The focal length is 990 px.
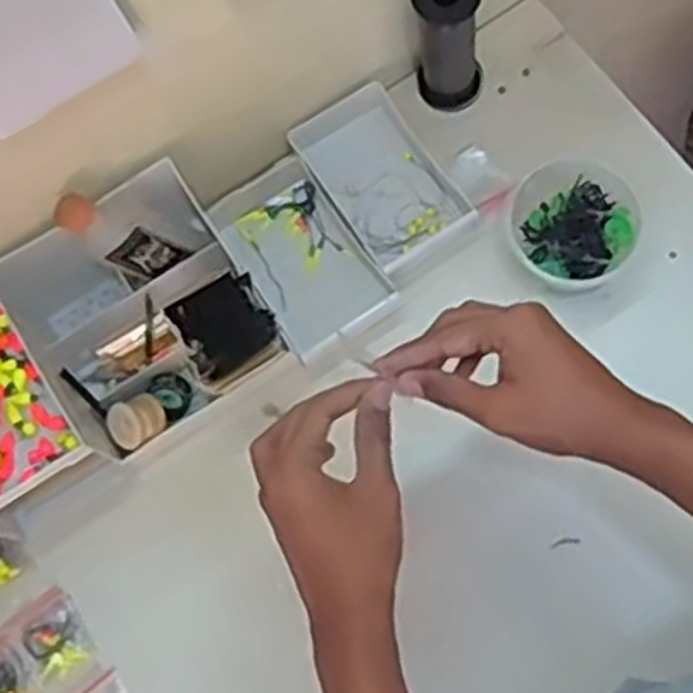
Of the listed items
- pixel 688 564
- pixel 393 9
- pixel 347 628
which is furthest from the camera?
pixel 393 9

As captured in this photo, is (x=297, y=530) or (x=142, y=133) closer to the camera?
(x=297, y=530)

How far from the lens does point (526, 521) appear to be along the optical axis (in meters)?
0.682

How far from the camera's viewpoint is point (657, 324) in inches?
28.00

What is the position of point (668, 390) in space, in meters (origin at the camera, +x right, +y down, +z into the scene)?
(0.238, 0.033, 0.711)

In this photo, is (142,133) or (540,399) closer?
(540,399)

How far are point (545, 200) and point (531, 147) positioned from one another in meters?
0.077

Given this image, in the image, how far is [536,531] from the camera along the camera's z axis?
2.233 ft

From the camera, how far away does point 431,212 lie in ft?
2.496

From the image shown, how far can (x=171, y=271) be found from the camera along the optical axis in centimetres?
71.5

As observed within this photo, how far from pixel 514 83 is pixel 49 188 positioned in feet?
1.192

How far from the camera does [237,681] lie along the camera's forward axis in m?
0.702

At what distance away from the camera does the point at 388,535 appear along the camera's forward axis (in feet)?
1.687

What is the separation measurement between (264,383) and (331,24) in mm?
266

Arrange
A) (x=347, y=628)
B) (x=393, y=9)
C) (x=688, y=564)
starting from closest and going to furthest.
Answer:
1. (x=347, y=628)
2. (x=688, y=564)
3. (x=393, y=9)

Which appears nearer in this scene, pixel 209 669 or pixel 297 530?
pixel 297 530

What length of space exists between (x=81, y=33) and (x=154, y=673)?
0.416m

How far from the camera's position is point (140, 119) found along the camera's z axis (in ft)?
2.256

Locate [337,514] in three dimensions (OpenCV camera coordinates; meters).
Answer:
(-0.003, 0.086, 0.514)

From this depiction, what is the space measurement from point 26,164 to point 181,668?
0.346 metres

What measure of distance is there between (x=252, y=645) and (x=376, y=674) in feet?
0.809

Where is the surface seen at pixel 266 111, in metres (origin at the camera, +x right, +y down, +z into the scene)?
(-0.058, -0.178, 0.755)

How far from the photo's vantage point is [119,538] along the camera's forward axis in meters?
0.714
